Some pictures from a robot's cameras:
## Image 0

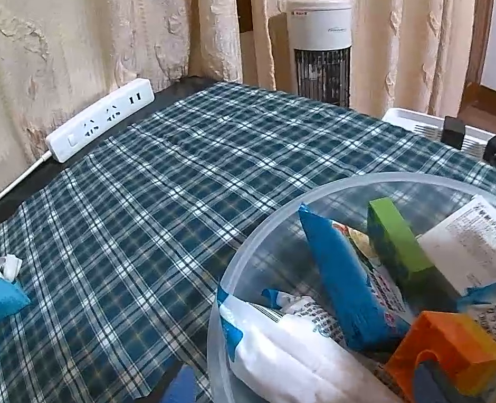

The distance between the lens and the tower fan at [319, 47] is 542 mm.
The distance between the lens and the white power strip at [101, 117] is 461 mm.
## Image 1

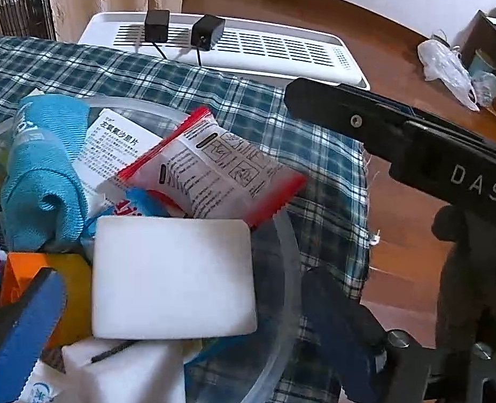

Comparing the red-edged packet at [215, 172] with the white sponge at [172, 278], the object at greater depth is the red-edged packet.
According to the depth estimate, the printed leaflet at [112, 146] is 182 mm from the camera.
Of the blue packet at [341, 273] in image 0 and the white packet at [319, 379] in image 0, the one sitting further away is the blue packet.
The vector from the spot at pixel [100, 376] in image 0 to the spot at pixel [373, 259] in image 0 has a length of 183 mm.
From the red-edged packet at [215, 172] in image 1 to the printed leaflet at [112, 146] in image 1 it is 71 mm.
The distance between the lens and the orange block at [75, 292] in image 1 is 118 mm.
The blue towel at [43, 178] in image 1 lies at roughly 110 mm from the camera.
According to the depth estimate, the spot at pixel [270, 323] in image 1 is 156 mm from the camera.
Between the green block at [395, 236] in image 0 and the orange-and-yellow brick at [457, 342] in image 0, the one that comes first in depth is the orange-and-yellow brick.
